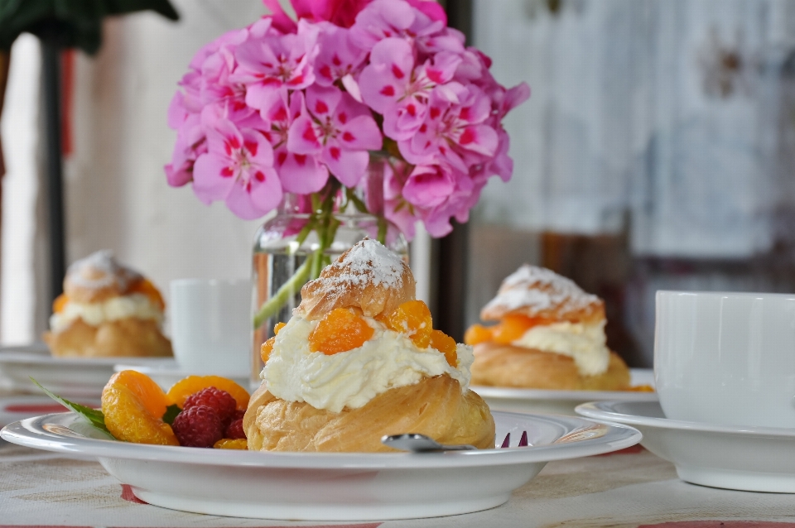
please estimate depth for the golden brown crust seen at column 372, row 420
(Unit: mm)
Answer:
510 millimeters.
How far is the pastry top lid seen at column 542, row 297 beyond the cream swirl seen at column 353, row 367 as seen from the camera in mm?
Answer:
269 millimeters.
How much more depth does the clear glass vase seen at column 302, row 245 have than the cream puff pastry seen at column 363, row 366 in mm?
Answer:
169 millimeters.
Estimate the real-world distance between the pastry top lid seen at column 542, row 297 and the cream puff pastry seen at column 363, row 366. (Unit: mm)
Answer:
282 millimeters.
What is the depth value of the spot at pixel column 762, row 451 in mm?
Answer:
551 millimeters.
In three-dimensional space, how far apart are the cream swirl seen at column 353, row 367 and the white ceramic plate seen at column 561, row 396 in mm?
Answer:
183 millimeters.
